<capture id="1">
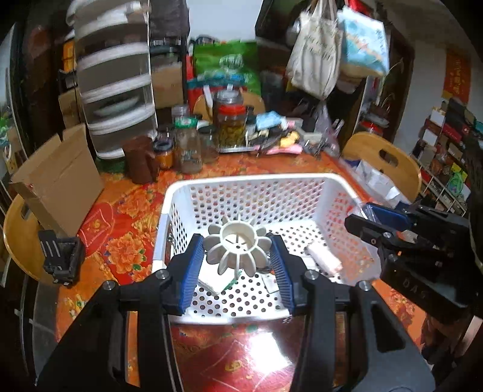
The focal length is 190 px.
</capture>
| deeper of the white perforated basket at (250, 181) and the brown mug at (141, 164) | brown mug |
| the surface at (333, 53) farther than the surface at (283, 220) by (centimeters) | 18.8 |
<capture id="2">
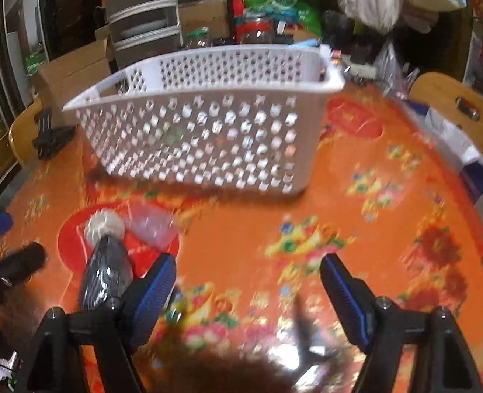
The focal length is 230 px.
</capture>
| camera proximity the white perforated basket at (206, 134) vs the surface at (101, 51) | white perforated basket at (206, 134) |
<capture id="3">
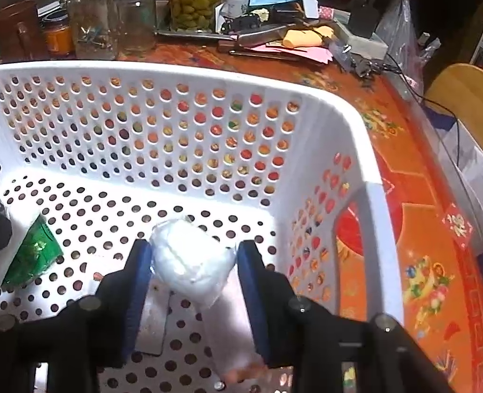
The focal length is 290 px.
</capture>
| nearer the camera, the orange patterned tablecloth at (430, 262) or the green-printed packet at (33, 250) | green-printed packet |
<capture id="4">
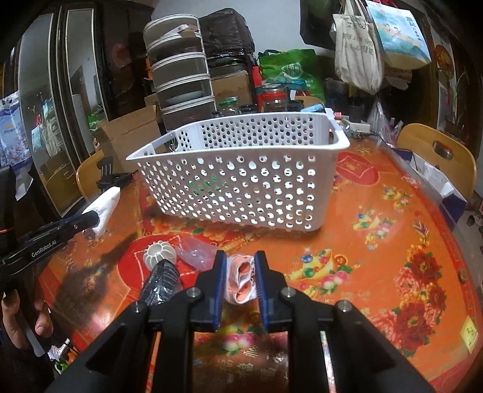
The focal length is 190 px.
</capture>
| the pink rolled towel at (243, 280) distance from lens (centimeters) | 10.6 |
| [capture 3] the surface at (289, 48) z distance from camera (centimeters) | 43.7 |
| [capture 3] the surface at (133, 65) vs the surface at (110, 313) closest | surface at (110, 313) |
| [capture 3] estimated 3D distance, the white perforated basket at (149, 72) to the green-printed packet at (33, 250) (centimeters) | 16.2 |
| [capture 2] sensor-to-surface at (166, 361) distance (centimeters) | 13.7 |
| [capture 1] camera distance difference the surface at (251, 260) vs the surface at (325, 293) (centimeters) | 5.1 |
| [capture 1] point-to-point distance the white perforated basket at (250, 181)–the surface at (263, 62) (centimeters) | 113.1 |
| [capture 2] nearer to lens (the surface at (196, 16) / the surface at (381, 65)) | surface at (381, 65) |
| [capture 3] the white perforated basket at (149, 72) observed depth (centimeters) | 16.9 |
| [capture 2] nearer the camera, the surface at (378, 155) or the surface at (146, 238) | surface at (146, 238) |
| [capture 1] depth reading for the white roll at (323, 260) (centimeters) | 34.1 |
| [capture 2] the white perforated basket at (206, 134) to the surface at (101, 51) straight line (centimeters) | 60.6 |
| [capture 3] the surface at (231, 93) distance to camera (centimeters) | 17.7 |
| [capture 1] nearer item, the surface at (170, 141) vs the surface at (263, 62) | surface at (170, 141) |
